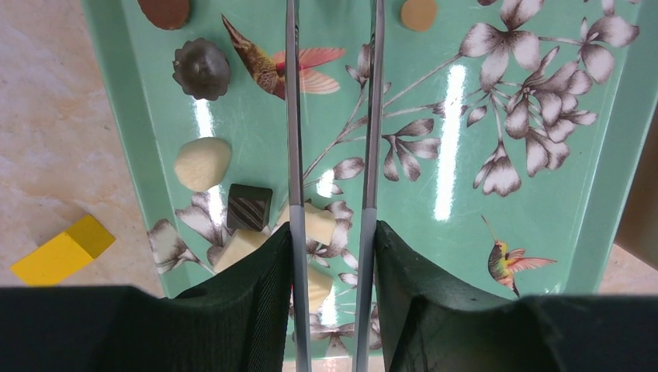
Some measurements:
Prompt: In this shot, which object is farther from the gripper's fingertips, the green tray at <517, 173> or the small tan disc at <412, 17>?
A: the small tan disc B: the green tray
Response: B

Prompt: For the dark square at <250, 198>, the stationary target, which direction must the small tan disc at <412, 17> be moved horizontally in the image?
A: right B: left
Response: B

Prompt: Toward the small tan disc at <412, 17>, does the dark square at <250, 198> need to move up or down in the image?
A: up B: down
Response: A

Prompt: Is it true that advancing the gripper 1 inch would make its fingertips overshoot the dark square at <250, 198>?
A: No B: Yes
Response: A

